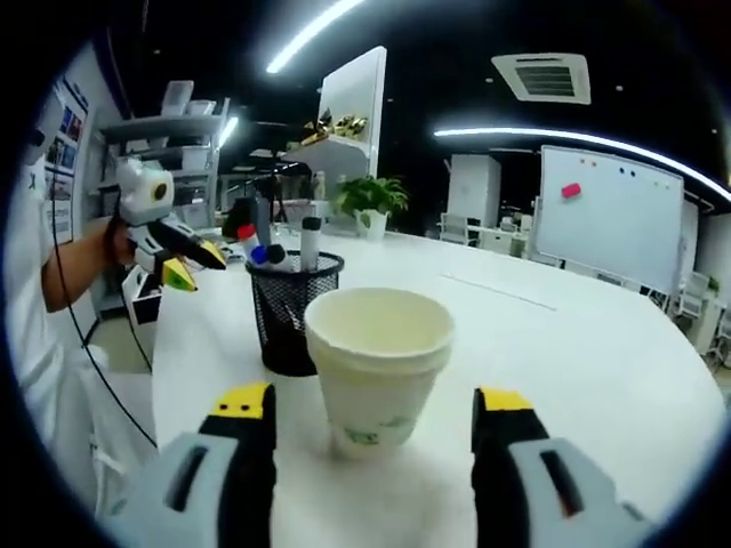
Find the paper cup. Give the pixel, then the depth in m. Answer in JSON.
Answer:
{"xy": [377, 371], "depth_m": 0.086}

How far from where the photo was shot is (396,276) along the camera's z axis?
20.90 inches

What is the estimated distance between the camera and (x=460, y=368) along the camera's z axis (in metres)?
0.221

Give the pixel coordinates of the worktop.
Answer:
[594,354]

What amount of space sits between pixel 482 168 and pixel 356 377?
6209 millimetres

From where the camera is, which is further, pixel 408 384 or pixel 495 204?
pixel 495 204

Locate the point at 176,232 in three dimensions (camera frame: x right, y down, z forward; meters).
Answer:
(-0.272, -0.058, 0.241)

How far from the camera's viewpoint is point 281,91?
8.944ft

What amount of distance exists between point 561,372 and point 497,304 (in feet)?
0.700

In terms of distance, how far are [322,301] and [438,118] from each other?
4.518 meters

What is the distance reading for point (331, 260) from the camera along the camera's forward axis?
0.232 metres

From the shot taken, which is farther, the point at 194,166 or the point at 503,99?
the point at 503,99

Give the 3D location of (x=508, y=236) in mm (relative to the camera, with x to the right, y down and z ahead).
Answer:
(1749, -495, 2795)

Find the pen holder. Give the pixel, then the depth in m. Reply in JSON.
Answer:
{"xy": [291, 308], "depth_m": 0.176}

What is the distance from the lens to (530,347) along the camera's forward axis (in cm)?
25.4

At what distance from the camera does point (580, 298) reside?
0.454 metres

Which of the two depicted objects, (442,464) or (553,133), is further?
(553,133)

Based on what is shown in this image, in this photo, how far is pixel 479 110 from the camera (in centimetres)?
287.5

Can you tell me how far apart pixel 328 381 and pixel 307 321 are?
3.0 cm

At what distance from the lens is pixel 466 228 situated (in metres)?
3.208
